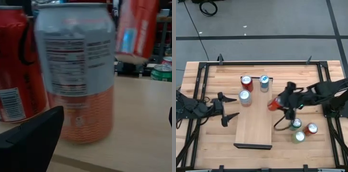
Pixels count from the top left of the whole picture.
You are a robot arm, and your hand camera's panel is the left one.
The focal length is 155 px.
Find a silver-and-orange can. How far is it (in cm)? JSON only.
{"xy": [77, 71], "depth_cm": 11.6}
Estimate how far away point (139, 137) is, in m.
0.168
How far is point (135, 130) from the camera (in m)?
0.179
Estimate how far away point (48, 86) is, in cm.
13.1
